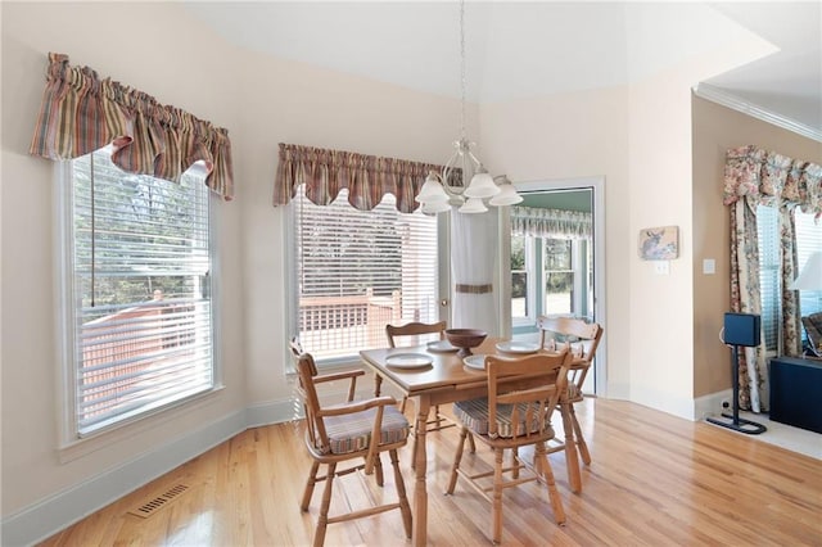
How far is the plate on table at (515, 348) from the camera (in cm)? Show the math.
Edges: (495, 346), (540, 349)
True size ≈ 28.1 cm
Size in the image = √((540 − 495)² + (349 − 346)²) = 45 px
Focal length ≈ 390 px
Depth = focal length × true size ÷ size in the image = 390 × 28.1 ÷ 45 = 243.5 cm
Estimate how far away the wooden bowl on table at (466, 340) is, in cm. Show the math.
Edges: (445, 336), (487, 336)
True size ≈ 24.9 cm
Size in the image = 487 − 445 = 42 px
Depth = focal length × true size ÷ size in the image = 390 × 24.9 ÷ 42 = 231.2 cm
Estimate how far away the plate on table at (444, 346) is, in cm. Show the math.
Edges: (426, 349), (458, 348)
True size ≈ 20.6 cm
Size in the image = √((458 − 426)² + (349 − 348)²) = 32 px
Depth = focal length × true size ÷ size in the image = 390 × 20.6 ÷ 32 = 251.1 cm
